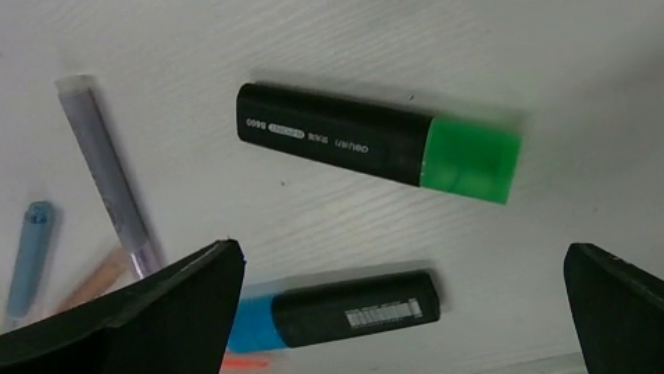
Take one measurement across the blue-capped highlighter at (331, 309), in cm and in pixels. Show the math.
Real size ~ 2.5 cm
Endpoints: (329, 284), (335, 339)
Size in the image = sqrt((335 - 329)**2 + (339 - 284)**2) = 55 px
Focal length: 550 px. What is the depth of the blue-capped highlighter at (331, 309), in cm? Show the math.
Depth = focal length * real size / size in the image = 550 * 2.5 / 55 = 25.0 cm
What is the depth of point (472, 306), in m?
0.236
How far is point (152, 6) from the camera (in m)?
0.202
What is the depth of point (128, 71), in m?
0.216
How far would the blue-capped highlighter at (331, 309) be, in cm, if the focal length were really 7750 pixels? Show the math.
Depth = focal length * real size / size in the image = 7750 * 2.5 / 55 = 352.3 cm
